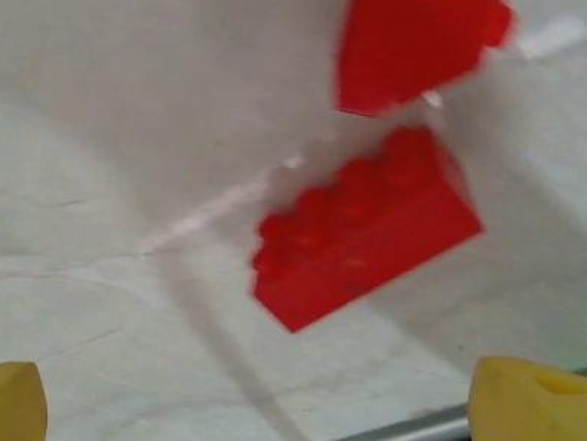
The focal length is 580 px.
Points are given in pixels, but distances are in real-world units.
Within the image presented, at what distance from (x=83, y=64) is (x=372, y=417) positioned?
17.3 centimetres

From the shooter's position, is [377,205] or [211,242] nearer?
[377,205]

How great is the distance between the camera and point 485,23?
123 millimetres

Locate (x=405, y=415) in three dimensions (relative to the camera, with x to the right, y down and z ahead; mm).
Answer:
(43, 76, 239)

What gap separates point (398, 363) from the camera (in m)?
0.22

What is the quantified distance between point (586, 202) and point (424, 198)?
0.204ft

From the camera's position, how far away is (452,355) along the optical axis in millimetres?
219

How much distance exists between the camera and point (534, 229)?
0.19m

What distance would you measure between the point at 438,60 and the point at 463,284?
94mm

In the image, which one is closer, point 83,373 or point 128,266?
point 128,266

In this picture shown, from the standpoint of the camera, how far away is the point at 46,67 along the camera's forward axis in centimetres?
16.5

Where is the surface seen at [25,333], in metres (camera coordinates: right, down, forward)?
(-0.108, 0.046, 0.231)

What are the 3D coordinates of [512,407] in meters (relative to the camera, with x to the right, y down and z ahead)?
(0.029, 0.025, 0.084)

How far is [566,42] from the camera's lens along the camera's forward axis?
15.3 cm

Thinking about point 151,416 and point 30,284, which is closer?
point 30,284

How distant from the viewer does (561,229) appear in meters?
0.18

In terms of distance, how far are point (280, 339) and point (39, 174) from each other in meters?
0.10

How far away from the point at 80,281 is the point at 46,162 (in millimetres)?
50

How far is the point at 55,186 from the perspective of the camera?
0.19m

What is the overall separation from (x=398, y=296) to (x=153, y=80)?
108 mm

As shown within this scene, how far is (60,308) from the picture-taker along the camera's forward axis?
0.22m

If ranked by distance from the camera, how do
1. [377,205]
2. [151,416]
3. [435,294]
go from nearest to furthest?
1. [377,205]
2. [435,294]
3. [151,416]

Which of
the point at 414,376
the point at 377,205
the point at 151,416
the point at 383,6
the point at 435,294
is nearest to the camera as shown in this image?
the point at 383,6
